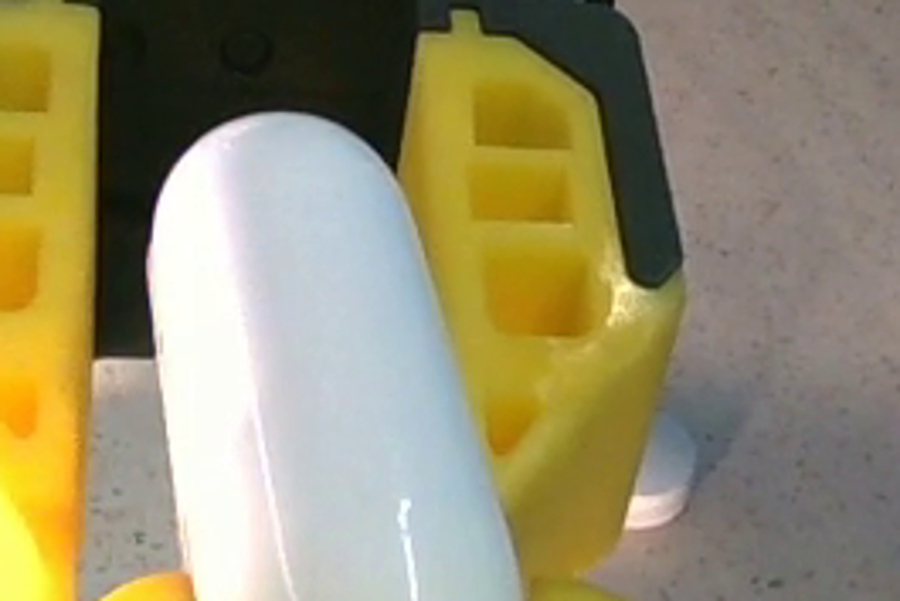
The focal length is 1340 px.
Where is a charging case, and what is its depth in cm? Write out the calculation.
Pixel: (307, 368)
Edges: (185, 558), (491, 478)
Size in pixels = sqrt((491 - 185)^2 + (558 - 478)^2) = 316 px
True size: about 2.1 cm
Distance from the camera = focal length * true size / size in pixels = 1340 * 2.1 / 316 = 8.9 cm
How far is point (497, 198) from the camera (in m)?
0.139
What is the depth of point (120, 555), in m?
0.477
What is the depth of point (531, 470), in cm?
11.6
